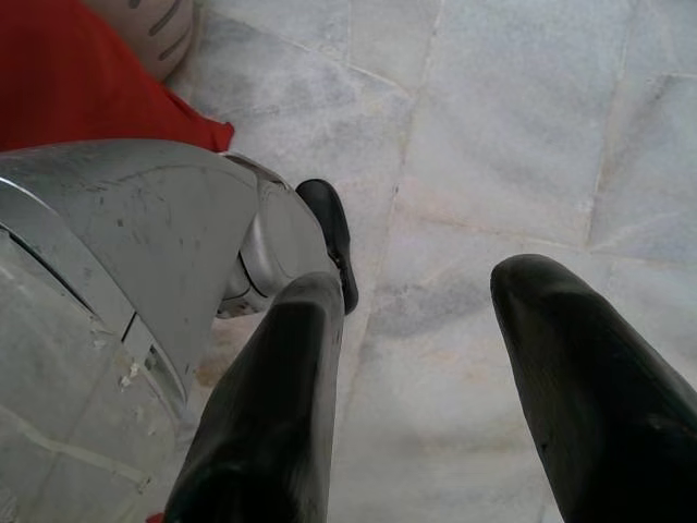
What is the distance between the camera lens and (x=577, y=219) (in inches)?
23.83

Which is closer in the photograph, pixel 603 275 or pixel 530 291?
pixel 530 291

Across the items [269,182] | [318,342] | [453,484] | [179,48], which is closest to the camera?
[318,342]

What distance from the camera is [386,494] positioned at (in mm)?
683

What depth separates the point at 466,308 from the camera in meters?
0.63

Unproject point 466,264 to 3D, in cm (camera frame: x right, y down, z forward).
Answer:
(17.0, 1.4, 61.7)

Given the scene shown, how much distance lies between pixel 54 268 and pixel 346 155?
527 millimetres

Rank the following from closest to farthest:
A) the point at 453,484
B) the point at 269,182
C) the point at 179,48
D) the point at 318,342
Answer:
1. the point at 318,342
2. the point at 269,182
3. the point at 179,48
4. the point at 453,484

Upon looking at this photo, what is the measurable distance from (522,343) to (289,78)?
0.56 meters

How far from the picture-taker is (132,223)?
124mm

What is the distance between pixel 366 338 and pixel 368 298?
61 millimetres

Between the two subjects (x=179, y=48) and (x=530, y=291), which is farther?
(x=179, y=48)

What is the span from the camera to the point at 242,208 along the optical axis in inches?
8.16

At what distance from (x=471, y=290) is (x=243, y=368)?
23.27 inches

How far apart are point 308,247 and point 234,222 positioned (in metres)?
0.13

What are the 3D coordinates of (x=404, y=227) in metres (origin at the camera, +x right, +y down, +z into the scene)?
(0.082, -0.038, 0.615)

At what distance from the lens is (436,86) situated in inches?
22.59

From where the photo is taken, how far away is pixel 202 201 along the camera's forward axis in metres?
0.17

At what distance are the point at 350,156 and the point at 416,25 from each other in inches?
7.30

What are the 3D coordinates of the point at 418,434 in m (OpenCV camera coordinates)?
(0.111, 0.273, 0.664)

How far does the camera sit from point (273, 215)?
25.1cm

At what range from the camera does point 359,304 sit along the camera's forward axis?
631mm
